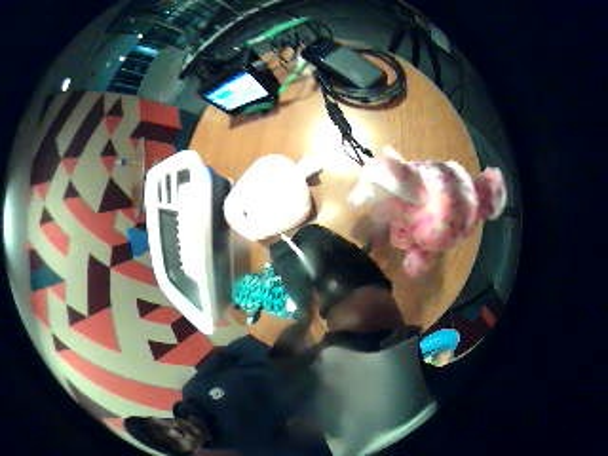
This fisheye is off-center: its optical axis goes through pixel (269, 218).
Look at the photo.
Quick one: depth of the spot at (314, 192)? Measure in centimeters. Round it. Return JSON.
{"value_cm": 25}
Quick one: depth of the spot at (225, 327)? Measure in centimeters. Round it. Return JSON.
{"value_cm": 124}
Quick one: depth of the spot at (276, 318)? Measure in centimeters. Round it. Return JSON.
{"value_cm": 31}
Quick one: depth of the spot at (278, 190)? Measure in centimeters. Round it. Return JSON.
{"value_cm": 20}
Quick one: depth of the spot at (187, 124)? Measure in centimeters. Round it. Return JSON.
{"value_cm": 207}
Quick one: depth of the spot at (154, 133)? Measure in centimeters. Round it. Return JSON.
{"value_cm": 169}
